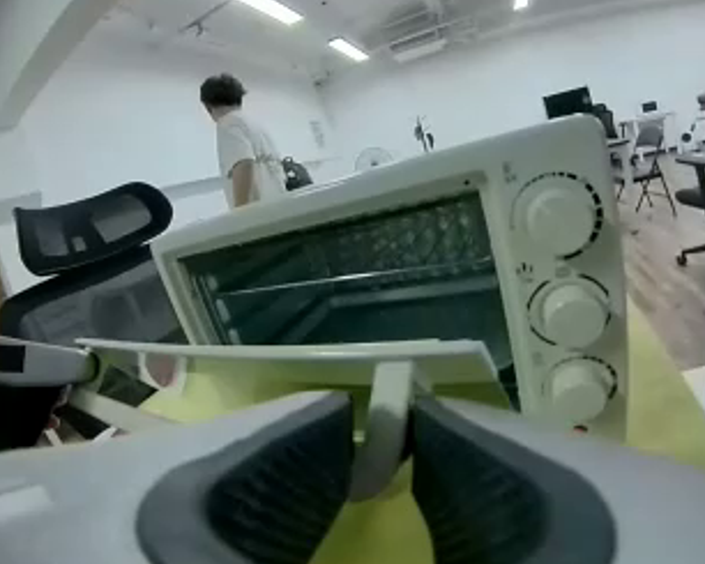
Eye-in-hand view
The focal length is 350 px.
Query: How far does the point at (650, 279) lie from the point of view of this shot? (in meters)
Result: 1.68 m
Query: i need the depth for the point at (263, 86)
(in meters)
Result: 4.34 m
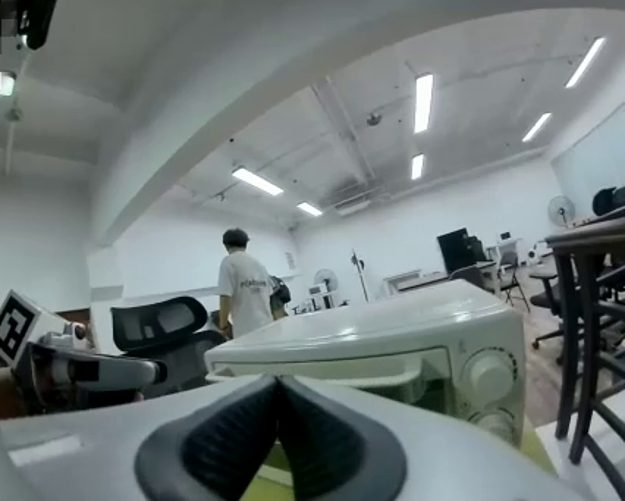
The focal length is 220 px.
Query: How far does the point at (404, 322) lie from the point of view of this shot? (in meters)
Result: 0.24 m
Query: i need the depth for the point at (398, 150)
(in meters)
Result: 4.53 m
